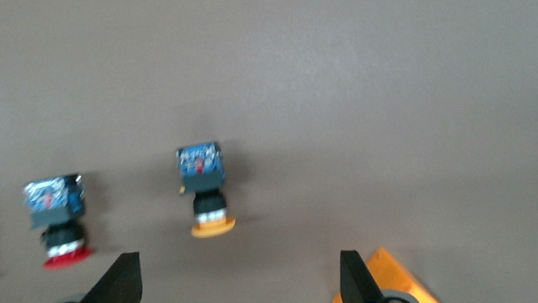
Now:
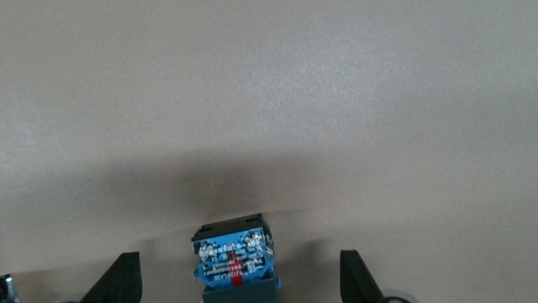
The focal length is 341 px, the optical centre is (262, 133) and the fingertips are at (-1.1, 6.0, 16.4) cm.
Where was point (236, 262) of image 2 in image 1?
[199, 162]
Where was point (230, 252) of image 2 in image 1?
[196, 157]
